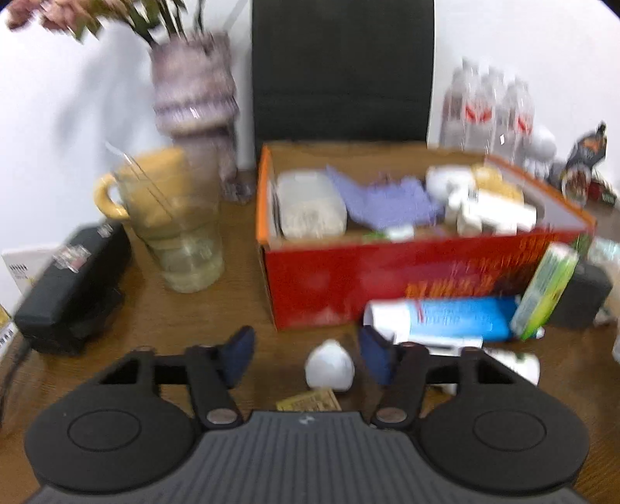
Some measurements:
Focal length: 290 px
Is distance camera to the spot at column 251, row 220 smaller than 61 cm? yep
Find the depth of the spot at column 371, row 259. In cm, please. roughly 16.0 cm
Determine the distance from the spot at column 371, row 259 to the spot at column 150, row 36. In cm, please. roughly 42.6 cm
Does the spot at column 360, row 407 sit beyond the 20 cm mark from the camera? nope
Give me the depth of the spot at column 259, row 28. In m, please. roughly 0.291 m
